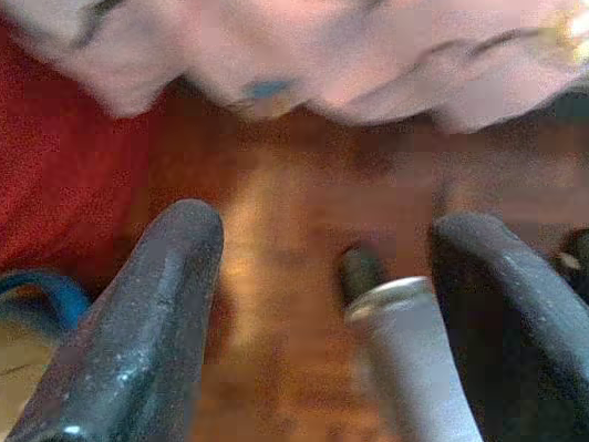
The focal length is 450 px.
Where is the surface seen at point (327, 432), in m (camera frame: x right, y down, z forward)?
(0.048, 0.313, 0.671)

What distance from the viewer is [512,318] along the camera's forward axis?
0.222 feet

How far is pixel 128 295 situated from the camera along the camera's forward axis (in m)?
0.064

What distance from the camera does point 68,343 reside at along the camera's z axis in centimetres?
6.1

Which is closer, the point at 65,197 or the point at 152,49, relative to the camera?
the point at 152,49

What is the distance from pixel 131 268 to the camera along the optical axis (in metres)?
0.070

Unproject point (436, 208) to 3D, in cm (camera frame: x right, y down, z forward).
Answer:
(20.7, -1.8, 65.5)

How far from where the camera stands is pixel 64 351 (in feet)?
0.195

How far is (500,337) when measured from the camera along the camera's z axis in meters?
0.071

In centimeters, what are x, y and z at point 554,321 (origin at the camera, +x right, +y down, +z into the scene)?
(3.6, 1.4, 6.2)

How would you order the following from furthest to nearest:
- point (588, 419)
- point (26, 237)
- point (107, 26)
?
1. point (26, 237)
2. point (107, 26)
3. point (588, 419)

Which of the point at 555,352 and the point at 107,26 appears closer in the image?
the point at 555,352

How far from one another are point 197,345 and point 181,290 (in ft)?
0.052

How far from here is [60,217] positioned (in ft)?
1.692

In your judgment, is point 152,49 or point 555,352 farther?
point 152,49

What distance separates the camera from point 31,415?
0.180 ft

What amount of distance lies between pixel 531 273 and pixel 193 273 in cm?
5.4

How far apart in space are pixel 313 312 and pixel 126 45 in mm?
459

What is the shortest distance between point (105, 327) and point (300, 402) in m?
0.667

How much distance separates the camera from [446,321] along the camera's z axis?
9.6 cm

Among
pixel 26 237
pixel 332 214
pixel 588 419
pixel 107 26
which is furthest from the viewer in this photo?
pixel 332 214

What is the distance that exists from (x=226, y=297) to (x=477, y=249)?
628 mm

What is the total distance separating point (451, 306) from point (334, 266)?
0.576 m
